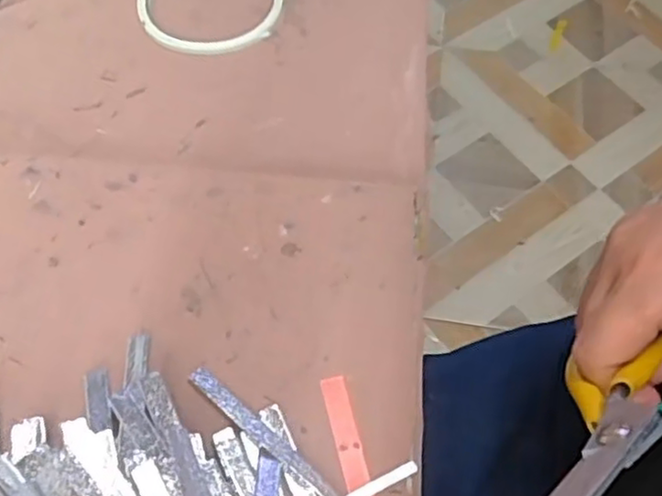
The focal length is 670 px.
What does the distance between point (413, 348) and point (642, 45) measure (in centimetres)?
136.0

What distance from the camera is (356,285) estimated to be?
0.307m

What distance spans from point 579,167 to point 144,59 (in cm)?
104.0

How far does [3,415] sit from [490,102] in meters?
1.203

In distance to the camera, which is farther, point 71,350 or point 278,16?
point 278,16

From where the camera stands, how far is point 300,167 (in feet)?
1.144

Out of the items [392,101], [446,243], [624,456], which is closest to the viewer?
[624,456]

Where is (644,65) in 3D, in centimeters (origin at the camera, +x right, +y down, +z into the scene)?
(63.5, -37.0, 139.6)

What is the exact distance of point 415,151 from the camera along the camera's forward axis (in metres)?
0.380

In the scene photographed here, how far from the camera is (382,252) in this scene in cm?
31.6

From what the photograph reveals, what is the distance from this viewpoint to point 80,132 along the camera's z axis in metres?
0.376

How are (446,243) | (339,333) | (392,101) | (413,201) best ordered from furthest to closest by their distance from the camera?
(446,243), (392,101), (413,201), (339,333)

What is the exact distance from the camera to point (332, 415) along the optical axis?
0.909 feet

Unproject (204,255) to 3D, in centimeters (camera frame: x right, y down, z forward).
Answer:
(-5.9, 0.4, 31.1)

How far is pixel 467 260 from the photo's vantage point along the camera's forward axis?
1.152 meters

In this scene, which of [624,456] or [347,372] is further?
[347,372]

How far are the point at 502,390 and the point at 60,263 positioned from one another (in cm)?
28.1

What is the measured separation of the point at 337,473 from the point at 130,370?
3.73 inches

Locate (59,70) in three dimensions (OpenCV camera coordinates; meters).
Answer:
(-0.161, -0.105, 0.398)

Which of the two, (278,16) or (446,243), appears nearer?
(278,16)

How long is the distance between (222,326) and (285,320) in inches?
1.11

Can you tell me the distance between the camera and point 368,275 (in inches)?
12.20

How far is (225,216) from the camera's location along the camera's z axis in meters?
0.320
